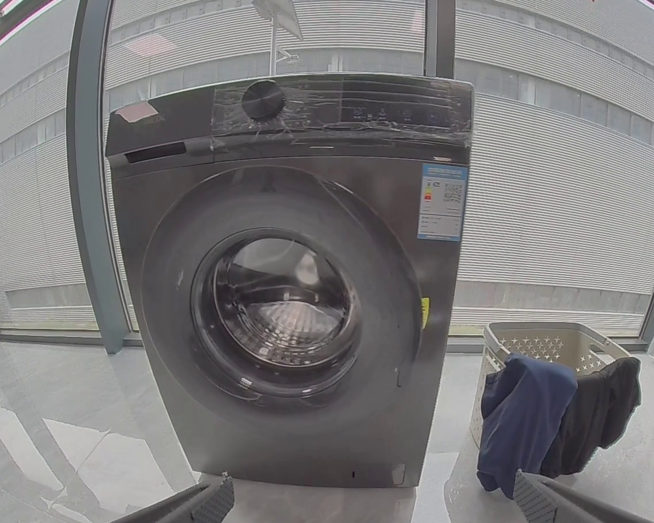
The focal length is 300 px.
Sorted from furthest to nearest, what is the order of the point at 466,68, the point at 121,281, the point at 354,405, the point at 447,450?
1. the point at 121,281
2. the point at 466,68
3. the point at 447,450
4. the point at 354,405

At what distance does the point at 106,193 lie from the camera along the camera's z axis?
1.29 meters

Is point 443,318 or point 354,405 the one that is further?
point 354,405

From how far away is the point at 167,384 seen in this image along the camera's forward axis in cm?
56.2

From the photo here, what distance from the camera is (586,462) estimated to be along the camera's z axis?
1.579 ft

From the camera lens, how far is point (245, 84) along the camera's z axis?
1.374ft

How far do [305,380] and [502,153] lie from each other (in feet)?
3.82

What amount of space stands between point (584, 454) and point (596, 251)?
3.546 feet

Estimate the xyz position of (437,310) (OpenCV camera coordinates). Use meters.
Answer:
(0.177, 0.076, 0.458)

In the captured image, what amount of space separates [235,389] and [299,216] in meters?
0.35

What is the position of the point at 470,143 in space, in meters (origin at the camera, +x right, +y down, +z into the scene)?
(0.195, -0.175, 0.392)

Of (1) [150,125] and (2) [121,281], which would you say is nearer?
(1) [150,125]

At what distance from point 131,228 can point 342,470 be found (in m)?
0.65

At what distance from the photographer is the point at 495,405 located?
54.9 centimetres

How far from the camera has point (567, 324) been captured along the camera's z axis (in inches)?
28.17

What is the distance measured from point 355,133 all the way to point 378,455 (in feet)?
1.98

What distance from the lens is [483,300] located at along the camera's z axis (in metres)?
1.24

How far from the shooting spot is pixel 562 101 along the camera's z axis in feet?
3.33

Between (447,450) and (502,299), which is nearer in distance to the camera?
(447,450)

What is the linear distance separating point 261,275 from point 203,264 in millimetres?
99

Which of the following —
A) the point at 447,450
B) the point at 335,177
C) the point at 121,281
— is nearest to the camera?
the point at 335,177

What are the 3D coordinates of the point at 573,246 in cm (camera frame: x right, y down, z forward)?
(113.6, -12.5, 114.4)

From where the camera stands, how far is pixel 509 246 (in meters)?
1.18
